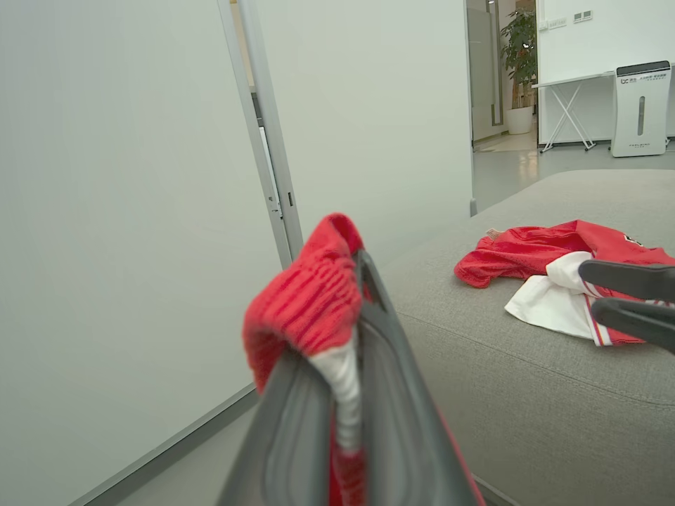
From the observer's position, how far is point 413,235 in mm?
1218

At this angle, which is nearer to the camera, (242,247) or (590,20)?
(242,247)

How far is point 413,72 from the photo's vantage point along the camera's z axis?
1.094 meters

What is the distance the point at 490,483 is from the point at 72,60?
2.952 feet

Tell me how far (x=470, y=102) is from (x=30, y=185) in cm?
140.9

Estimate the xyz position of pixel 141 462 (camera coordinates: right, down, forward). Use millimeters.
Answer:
(-394, 424, 685)

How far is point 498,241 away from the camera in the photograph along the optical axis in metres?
0.566

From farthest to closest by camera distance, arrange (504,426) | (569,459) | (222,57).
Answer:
(222,57) > (504,426) > (569,459)

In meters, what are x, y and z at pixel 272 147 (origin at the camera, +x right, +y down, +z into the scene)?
(-0.151, -0.246, 0.796)

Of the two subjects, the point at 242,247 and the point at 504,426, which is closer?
the point at 504,426

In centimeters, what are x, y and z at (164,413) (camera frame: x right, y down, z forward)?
(-35.5, 33.1, 70.4)

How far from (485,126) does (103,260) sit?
488.6cm

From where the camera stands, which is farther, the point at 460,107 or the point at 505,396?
the point at 460,107

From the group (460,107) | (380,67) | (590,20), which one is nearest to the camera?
(380,67)

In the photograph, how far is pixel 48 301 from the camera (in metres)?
0.546

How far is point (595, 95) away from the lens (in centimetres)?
308.8

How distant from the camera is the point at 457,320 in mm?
500

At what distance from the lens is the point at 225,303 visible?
76.7cm

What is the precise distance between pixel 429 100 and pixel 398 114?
0.603 feet

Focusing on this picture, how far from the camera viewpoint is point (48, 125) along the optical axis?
20.19 inches

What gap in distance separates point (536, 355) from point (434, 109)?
101.7 cm

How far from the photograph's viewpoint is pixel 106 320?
61.0 cm

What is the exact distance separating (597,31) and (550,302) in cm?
376.9
